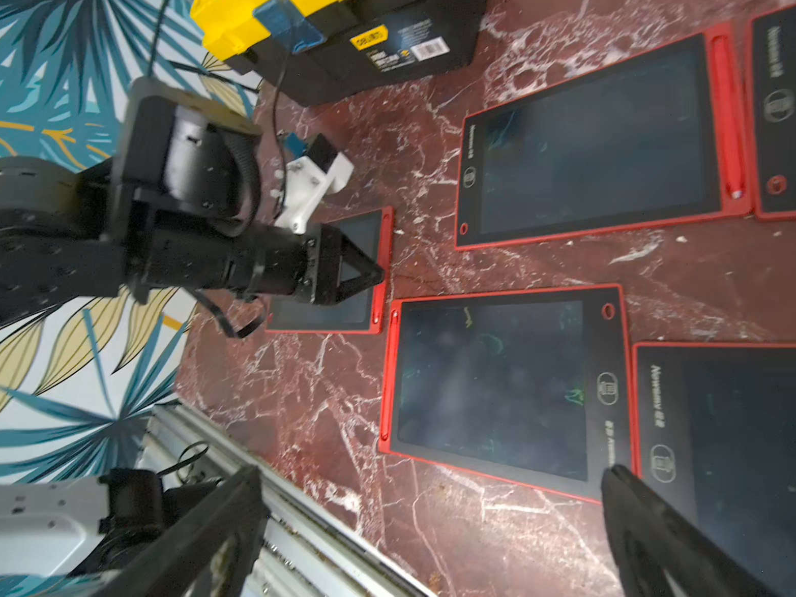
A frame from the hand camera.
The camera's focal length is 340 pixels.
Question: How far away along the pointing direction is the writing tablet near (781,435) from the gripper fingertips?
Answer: 7.8 cm

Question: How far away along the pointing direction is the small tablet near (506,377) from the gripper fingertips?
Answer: 16.4 cm

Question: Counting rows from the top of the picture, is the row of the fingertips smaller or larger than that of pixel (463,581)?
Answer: Smaller

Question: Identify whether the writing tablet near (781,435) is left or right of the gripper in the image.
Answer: Right

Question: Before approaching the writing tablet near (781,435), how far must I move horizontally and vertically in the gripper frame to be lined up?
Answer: 19.9 cm right / 6.9 cm down

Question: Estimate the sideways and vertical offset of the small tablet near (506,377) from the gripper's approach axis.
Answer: 6.3 cm right / 10.4 cm down

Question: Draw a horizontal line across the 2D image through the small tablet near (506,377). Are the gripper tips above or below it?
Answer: Below

